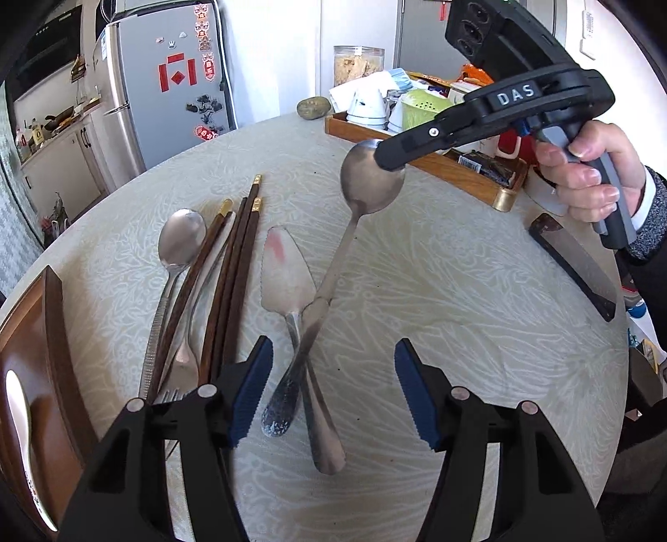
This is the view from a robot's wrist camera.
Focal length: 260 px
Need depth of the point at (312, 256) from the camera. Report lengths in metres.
Approx. 0.186 metres
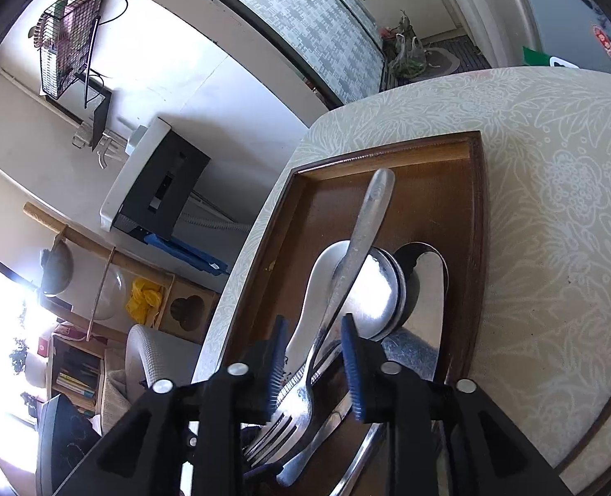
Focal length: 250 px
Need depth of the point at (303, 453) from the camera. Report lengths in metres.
Approx. 0.122 metres
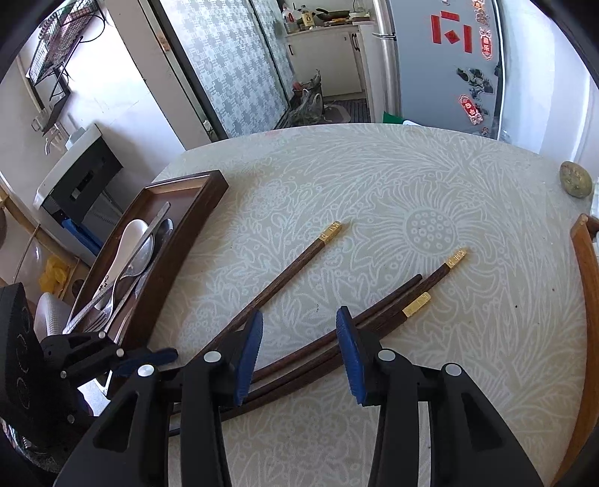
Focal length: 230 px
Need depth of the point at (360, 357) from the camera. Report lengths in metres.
Approx. 0.081 metres
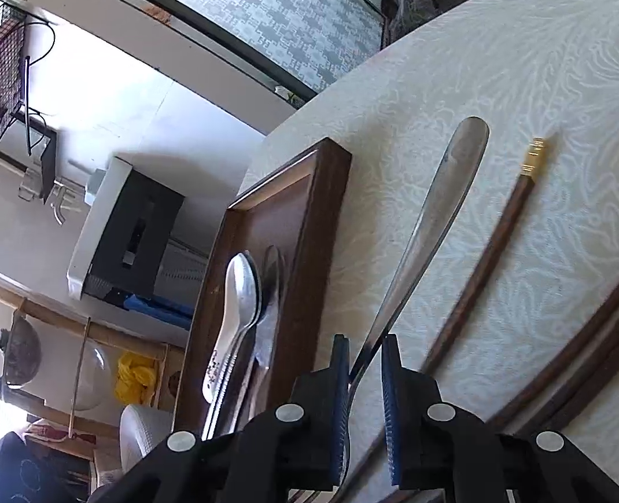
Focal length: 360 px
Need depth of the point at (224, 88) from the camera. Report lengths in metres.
Approx. 0.711 metres
